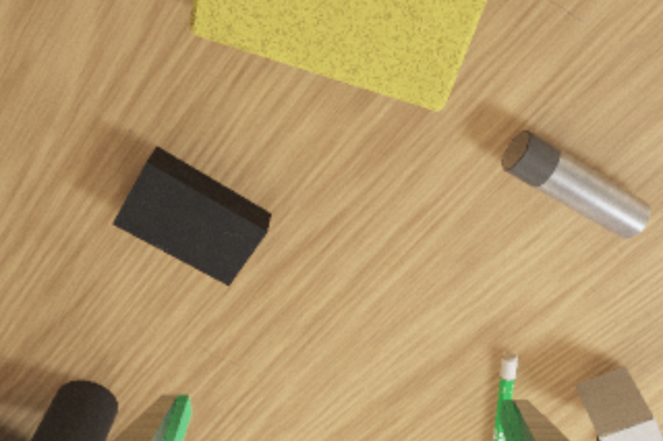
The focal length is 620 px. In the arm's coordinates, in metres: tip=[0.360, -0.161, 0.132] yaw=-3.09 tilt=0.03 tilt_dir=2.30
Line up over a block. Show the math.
Block: at (193, 218)
Where the gripper would land: (343, 156)
Offset right in the image ≈ -0.062 m
Offset up in the image ≈ -0.021 m
Image right, in the arm's axes = (cos(yaw), sin(yaw)) = (cos(-3.09), sin(-3.09)) = (-0.999, -0.052)
Image up, in the arm's axes = (-sin(yaw), cos(yaw)) = (0.052, -0.999)
Move = offset right × image right + offset up × image up = -0.062 × (-0.999, -0.052) + (-0.021) × (0.052, -0.999) = (0.061, 0.024) m
Target = tip + move = (0.360, -0.161) + (0.061, 0.024) = (0.421, -0.137) m
Distance to move = √(0.061² + 0.024²) = 0.066 m
Already lined up (within 0.02 m)? 0.066 ≥ 0.02, so no
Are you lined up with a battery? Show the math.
Battery: at (574, 185)
Where the gripper would land: (343, 156)
Offset right in the image ≈ 0.093 m
Offset up in the image ≈ -0.004 m
Image right, in the arm's axes = (cos(yaw), sin(yaw)) = (cos(-3.09), sin(-3.09)) = (-0.999, -0.052)
Image up, in the arm's axes = (-sin(yaw), cos(yaw)) = (0.052, -0.999)
Move = offset right × image right + offset up × image up = 0.093 × (-0.999, -0.052) + (-0.004) × (0.052, -0.999) = (-0.093, -0.001) m
Target = tip + move = (0.360, -0.161) + (-0.093, -0.001) = (0.267, -0.162) m
Distance to move = √((-0.093)² + (-0.001)²) = 0.093 m
Lined up (within 0.02 m)? 0.093 ≥ 0.02, so no
